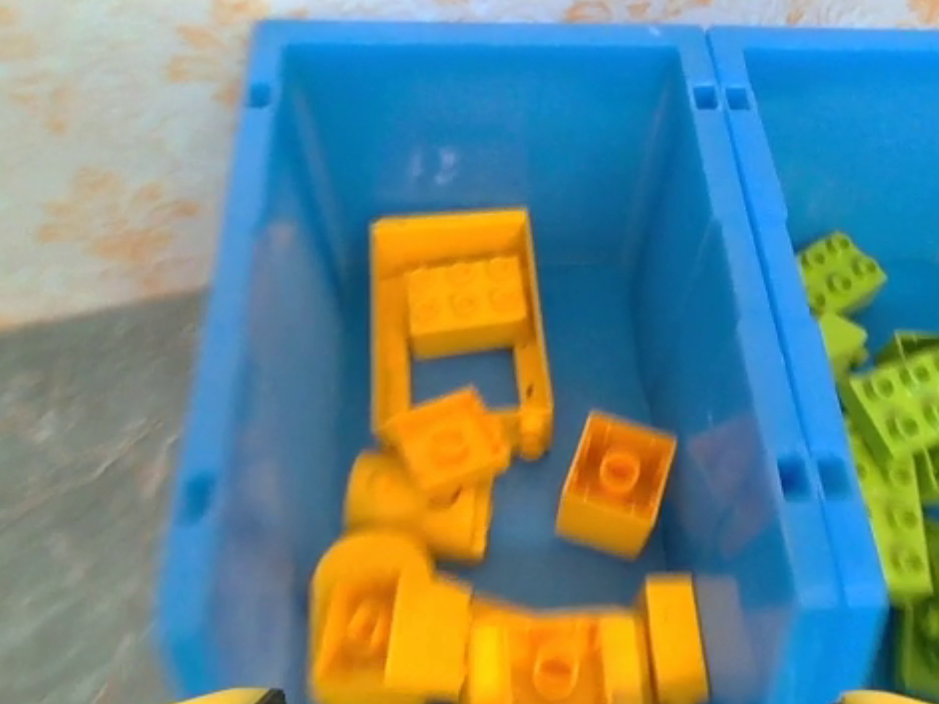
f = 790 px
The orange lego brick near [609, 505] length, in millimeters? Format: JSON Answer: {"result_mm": 48}
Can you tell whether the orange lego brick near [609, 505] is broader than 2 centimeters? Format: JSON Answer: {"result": true}
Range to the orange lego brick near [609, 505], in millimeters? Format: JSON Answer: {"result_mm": 266}
